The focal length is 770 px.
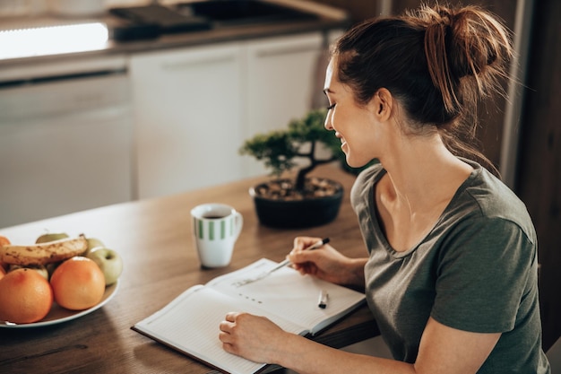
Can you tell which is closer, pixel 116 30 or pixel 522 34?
pixel 522 34

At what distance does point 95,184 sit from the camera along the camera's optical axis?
328 cm

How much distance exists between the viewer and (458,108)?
4.38 ft

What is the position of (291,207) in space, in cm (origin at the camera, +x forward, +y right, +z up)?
(178, 3, -5)

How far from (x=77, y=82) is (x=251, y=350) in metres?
2.08

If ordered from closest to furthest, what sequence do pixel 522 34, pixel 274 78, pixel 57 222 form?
pixel 57 222, pixel 522 34, pixel 274 78

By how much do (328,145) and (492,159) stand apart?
1131 millimetres

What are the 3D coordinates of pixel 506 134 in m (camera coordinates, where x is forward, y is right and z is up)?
(2.66, 0.79, 0.18)

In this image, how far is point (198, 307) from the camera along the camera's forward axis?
1.42 meters

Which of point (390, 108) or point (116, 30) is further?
point (116, 30)

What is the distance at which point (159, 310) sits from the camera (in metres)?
1.42

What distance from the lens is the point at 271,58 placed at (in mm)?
3568

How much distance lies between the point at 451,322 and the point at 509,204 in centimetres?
22

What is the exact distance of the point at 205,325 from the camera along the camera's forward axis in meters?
1.37

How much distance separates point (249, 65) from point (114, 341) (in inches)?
92.7

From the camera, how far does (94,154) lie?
3.23 metres

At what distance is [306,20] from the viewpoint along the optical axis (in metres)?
3.77

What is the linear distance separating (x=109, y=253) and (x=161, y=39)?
77.3 inches

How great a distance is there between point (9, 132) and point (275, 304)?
1.91 m

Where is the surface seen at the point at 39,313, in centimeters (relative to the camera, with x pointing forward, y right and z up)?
(132, -41, -22)

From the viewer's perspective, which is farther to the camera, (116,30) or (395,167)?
(116,30)

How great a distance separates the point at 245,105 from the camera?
3.60 m

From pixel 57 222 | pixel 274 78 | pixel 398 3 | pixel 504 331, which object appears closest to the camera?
pixel 504 331
